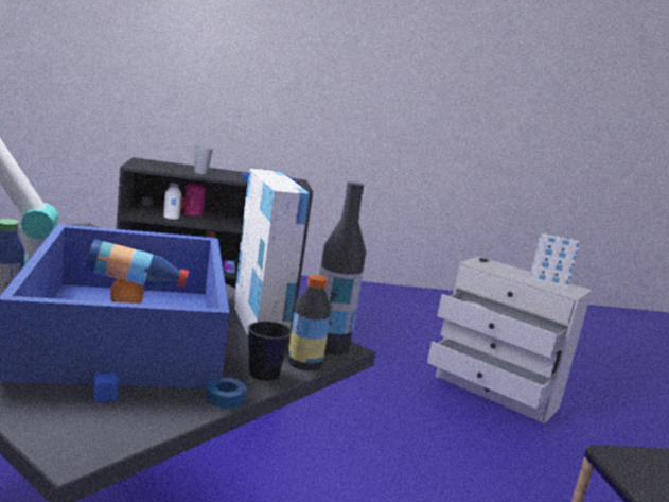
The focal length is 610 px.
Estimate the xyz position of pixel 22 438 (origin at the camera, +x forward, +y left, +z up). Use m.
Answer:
(0.726, 0.368, -0.221)

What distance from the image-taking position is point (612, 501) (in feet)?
7.17

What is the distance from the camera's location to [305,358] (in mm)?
1001

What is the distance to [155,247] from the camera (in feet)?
4.00

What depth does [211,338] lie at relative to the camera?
88.6cm

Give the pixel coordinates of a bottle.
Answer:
[344,271]

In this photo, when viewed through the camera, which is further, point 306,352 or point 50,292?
point 50,292

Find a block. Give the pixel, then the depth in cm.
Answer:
[105, 387], 82.3 cm

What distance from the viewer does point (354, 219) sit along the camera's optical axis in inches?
41.15

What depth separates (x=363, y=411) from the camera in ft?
8.34

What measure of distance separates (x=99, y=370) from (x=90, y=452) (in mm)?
165

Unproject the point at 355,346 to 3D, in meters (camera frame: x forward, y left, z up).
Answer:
(1.135, -0.039, -0.176)

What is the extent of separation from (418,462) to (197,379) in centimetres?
155.0

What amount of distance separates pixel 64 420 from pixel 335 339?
1.512 feet

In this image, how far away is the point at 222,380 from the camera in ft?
2.94

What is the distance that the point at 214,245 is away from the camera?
47.36 inches

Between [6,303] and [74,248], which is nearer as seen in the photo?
[6,303]

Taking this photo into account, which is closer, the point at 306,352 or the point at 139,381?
the point at 139,381

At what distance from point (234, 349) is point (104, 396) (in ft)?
0.86
